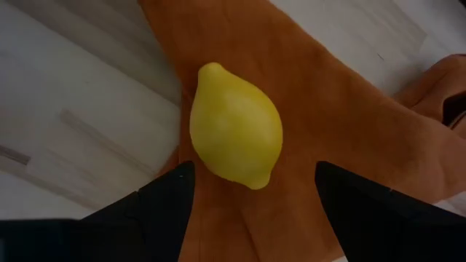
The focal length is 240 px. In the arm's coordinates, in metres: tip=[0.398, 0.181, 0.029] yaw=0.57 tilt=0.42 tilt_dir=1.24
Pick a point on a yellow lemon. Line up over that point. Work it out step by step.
Yellow lemon: pixel (234, 136)
Spot straight below the gripper: (256, 174)
Error right in the image: about -0.012 m
Error up in the image: about 0.018 m
Image right, in the arm's axes = (cos(yaw), sin(yaw)) = (cos(0.57), sin(0.57)) = (0.842, 0.540)
Image up, in the arm's axes = (-sin(yaw), cos(yaw)) = (-0.540, 0.842)
Move = error right * image right + error up * image up = -0.012 * (0.842, 0.540) + 0.018 * (-0.540, 0.842) = (-0.020, 0.009) m
Target = tip + move = (0.398, 0.181) + (-0.020, 0.009) = (0.378, 0.190) m
Length of the move = sqrt((-0.020)^2 + 0.009^2) = 0.022 m
Lined up before moving (within 0.02 m)? 0.022 >= 0.02, so no
